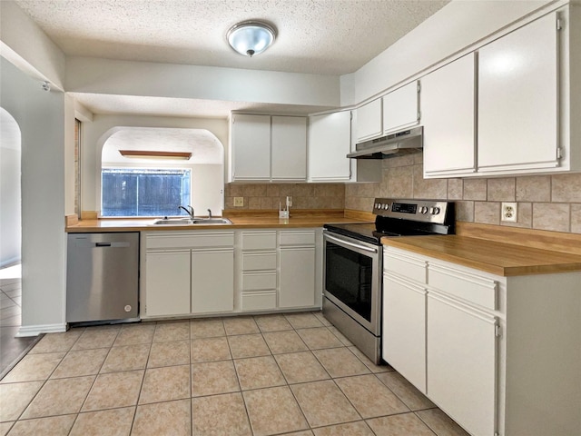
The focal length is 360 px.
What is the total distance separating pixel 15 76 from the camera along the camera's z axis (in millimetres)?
2709

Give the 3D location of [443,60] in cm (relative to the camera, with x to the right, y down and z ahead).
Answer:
(93, -95, 215)

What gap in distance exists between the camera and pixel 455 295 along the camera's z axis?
1.64 metres

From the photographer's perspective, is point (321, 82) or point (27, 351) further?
point (321, 82)

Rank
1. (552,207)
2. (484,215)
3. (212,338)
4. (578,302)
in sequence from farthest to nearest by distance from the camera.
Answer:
(212,338)
(484,215)
(552,207)
(578,302)

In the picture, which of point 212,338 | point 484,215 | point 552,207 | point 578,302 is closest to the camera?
point 578,302

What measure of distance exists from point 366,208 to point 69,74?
2844mm

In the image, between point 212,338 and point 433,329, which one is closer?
point 433,329

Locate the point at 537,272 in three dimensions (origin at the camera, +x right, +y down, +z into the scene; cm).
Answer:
(99, 22, 143)

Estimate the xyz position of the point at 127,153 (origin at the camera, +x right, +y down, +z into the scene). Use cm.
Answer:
(-354, -139, 771)

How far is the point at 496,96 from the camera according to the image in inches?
70.1

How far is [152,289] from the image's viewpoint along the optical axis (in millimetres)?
3053

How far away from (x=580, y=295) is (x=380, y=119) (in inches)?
71.3

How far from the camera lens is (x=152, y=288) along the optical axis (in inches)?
120

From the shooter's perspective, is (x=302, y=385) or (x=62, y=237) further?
(x=62, y=237)

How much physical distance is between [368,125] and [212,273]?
1869mm

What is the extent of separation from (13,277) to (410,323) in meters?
4.87

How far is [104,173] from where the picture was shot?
8.91 m

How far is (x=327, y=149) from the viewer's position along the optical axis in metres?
3.43

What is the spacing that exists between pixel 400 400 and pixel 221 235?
6.26 ft

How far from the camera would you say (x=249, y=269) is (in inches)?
127

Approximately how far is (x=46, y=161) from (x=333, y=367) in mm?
2649

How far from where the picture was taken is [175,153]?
7859 millimetres
